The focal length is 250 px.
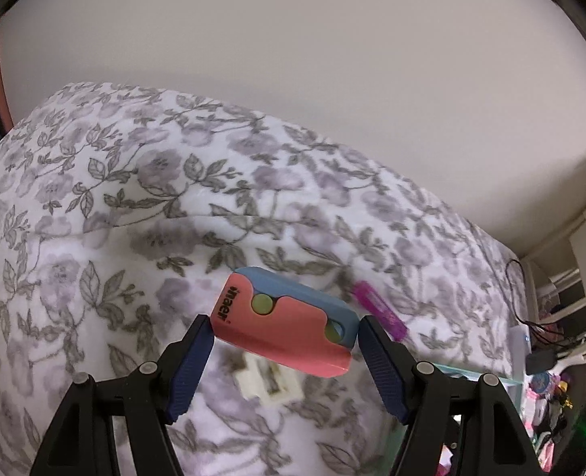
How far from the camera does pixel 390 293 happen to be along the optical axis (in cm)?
26.4

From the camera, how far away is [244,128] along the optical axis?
355mm

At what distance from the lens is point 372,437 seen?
18.2 cm

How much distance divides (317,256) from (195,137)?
0.24 metres

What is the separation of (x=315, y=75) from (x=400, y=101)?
140 mm

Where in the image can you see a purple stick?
(378,312)

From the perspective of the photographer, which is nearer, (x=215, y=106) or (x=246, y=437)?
(x=246, y=437)

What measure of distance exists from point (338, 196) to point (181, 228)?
20.6cm

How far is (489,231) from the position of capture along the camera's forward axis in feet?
1.48

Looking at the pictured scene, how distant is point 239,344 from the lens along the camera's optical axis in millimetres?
104

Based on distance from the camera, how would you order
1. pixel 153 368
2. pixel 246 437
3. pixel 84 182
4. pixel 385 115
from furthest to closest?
pixel 385 115 > pixel 84 182 > pixel 246 437 > pixel 153 368

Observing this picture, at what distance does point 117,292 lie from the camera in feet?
0.62

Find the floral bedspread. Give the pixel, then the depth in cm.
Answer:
(124, 219), 22.9 cm

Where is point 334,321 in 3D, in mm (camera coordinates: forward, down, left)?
(113, 40, -20)

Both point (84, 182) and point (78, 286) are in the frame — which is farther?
point (84, 182)

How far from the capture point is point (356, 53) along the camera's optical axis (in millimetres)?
291

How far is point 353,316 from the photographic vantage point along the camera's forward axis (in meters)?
0.12

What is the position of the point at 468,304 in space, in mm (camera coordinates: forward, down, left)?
(304, 97, -274)

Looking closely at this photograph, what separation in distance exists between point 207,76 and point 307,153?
24.1cm
